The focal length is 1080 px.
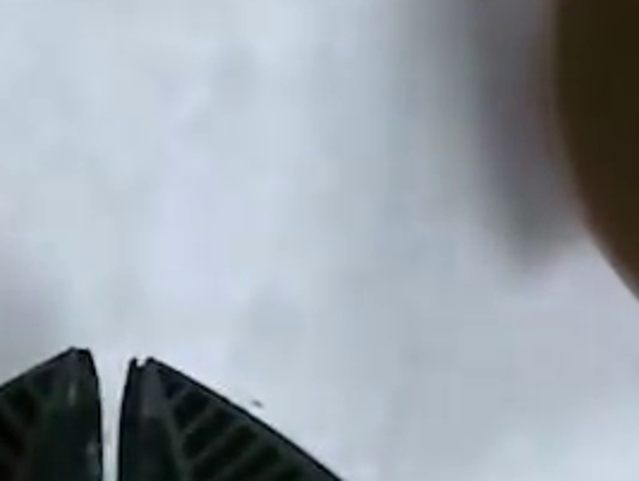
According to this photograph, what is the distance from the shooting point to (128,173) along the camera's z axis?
0.150 meters

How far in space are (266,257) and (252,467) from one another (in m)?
0.054

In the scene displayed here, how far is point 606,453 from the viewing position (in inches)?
7.16

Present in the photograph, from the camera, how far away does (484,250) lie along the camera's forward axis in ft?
0.570

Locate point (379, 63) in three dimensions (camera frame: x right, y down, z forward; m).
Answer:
(0.009, -0.027, 0.167)

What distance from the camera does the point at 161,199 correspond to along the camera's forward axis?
0.500 ft

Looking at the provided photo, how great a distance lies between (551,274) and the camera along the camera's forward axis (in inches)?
7.03

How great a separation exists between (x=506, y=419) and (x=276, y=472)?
7.4 cm

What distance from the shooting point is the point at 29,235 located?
0.145 m

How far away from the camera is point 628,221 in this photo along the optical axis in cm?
15.6

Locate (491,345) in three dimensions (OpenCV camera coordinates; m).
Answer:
(0.027, 0.016, 0.173)

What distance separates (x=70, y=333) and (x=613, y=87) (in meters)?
0.082

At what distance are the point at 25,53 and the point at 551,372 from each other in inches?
3.77

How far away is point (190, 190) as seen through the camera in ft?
0.505

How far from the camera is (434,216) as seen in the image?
17.0 centimetres

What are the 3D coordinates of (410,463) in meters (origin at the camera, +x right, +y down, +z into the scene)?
(0.014, 0.034, 0.167)

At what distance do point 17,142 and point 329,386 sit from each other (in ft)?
0.190

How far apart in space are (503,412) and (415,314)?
0.022m
